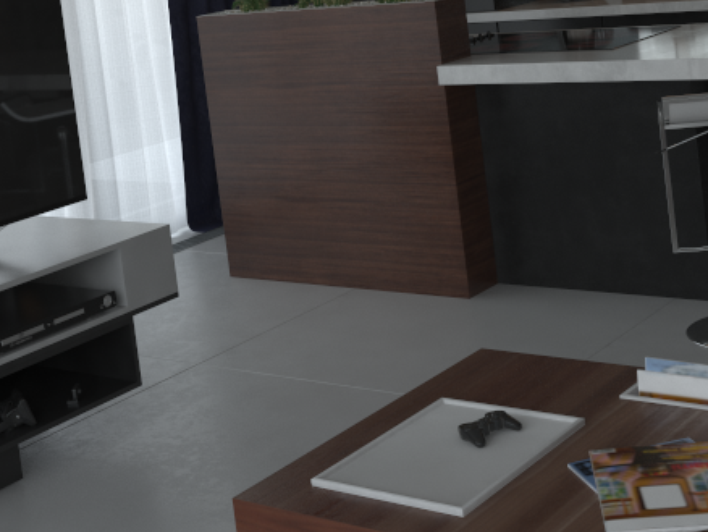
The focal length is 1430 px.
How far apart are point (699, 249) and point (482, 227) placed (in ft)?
2.52

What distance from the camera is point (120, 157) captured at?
19.2 feet

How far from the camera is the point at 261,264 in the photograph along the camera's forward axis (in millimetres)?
5200

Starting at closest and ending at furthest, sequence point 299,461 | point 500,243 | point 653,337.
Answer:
point 299,461 → point 653,337 → point 500,243

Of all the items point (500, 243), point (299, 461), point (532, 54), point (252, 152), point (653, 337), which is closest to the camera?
point (299, 461)

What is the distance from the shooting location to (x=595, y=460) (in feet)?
8.06

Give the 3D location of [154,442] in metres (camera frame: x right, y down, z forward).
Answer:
(-0.51, 0.44, 3.78)

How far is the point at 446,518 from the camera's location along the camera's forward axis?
234cm

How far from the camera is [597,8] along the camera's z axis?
18.9 ft

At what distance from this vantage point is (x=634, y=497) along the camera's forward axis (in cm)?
230

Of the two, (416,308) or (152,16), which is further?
(152,16)

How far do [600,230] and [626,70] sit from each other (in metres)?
0.62

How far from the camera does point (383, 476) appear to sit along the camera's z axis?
98.9 inches

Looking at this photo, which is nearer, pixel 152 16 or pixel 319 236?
pixel 319 236

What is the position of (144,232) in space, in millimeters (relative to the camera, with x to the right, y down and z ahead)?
(-558, -89, 3834)

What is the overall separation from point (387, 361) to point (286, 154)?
3.55 feet

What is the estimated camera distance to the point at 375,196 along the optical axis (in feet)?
15.8

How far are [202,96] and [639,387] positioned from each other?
3680 millimetres

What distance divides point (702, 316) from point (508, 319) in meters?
0.57

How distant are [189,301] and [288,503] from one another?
2644 millimetres

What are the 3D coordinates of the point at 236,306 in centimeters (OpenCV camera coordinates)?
(-40, 13, 492)

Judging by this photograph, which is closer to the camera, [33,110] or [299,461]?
[299,461]

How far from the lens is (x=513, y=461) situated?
2.51 m
